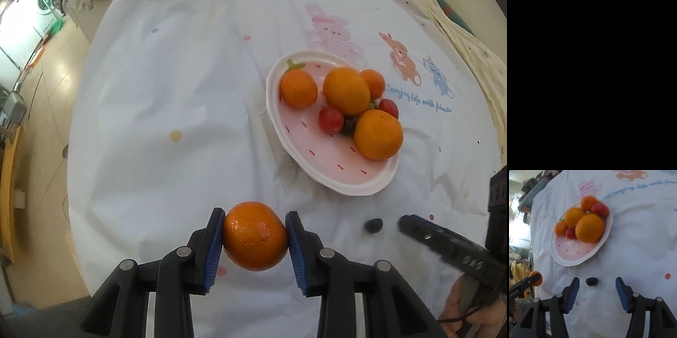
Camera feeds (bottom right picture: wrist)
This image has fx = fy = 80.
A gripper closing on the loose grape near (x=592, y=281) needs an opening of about 24 millimeters.
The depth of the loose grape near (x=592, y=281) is 154 millimeters.
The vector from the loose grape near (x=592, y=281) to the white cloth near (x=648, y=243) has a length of 123 millimeters.
